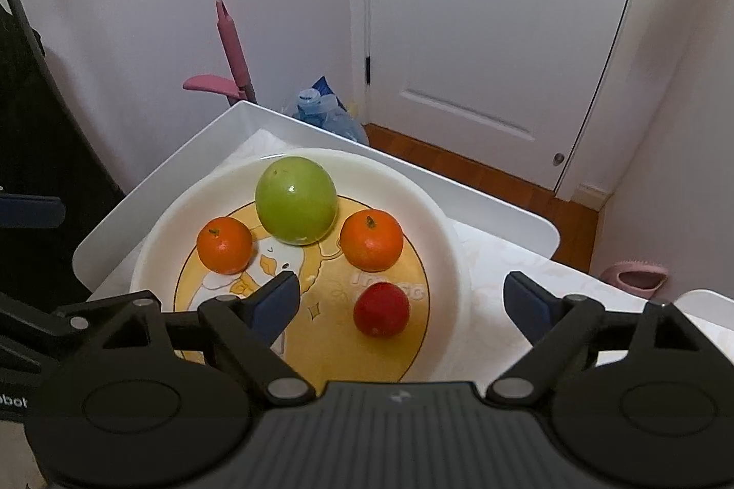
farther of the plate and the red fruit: the plate
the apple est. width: 0.05 meters
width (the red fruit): 0.03 meters
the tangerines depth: 0.21 meters
